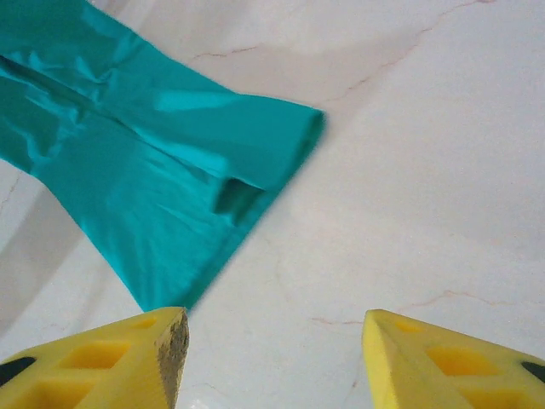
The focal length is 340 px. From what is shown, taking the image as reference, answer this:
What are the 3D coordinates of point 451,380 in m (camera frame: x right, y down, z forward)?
(0.032, 0.031, 0.059)

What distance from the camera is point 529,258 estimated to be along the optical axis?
0.179m

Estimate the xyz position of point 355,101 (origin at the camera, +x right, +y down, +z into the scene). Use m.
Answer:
(0.065, -0.079, 0.257)

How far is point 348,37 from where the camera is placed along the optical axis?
27.9 cm

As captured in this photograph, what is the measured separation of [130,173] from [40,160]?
0.144m

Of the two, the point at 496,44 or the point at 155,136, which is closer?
the point at 496,44

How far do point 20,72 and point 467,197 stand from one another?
0.478 metres

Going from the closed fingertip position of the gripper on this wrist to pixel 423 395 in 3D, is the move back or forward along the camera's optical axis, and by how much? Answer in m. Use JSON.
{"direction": "back", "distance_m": 0.035}

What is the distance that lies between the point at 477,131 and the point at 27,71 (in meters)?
0.467

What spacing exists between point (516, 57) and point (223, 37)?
0.259m

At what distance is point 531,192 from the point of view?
0.618 feet

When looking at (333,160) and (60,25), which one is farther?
(60,25)

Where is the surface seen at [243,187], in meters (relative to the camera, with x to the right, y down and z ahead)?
(-0.022, -0.014, 0.266)

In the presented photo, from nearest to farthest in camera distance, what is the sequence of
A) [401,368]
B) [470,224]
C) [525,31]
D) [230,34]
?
[401,368] → [470,224] → [525,31] → [230,34]

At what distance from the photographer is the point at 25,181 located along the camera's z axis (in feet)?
1.356

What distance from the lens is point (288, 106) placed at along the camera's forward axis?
277 mm

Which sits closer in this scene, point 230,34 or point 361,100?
point 361,100

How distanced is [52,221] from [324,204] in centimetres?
30.5

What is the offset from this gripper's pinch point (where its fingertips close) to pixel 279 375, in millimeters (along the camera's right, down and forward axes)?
(4, 75, 119)

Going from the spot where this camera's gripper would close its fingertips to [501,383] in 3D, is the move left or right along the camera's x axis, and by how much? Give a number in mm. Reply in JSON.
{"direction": "right", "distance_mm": 39}

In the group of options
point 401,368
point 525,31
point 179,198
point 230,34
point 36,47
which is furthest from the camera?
point 36,47

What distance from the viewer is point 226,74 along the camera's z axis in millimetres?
326

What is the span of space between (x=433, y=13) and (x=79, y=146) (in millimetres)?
372

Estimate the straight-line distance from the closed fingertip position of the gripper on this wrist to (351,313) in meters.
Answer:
0.128

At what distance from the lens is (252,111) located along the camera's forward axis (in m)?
0.291

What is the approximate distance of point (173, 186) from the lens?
0.302m

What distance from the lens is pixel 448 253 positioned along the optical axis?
0.196 m
